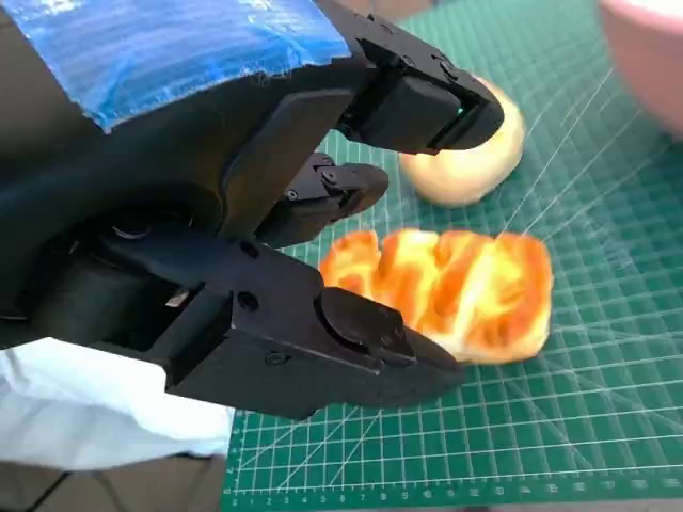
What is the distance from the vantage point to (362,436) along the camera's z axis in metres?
0.199

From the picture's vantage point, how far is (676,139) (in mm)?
224

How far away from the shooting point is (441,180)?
0.794 ft

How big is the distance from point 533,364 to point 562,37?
0.264 meters

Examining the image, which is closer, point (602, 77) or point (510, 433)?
point (510, 433)

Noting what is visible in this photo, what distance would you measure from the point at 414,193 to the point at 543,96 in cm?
11.3

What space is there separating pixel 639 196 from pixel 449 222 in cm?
9.7

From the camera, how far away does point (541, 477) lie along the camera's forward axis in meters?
0.161

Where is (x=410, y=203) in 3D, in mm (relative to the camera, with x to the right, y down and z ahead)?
(46, -37, 276)

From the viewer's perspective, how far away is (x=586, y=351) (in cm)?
18.1

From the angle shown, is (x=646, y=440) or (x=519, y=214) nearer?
(x=646, y=440)

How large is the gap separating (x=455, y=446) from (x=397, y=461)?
0.027 m

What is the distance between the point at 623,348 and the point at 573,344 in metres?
0.019

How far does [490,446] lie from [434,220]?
0.134 m

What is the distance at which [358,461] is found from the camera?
0.193 metres

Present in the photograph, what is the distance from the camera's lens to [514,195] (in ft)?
0.807

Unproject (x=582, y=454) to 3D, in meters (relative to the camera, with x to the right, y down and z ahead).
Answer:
(0.093, 0.076, 0.160)

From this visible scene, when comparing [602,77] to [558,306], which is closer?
[558,306]

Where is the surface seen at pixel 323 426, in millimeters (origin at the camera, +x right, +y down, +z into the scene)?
(-8, 84, 210)

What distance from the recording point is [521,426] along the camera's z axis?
0.174 meters

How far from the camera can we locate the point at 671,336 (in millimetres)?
171
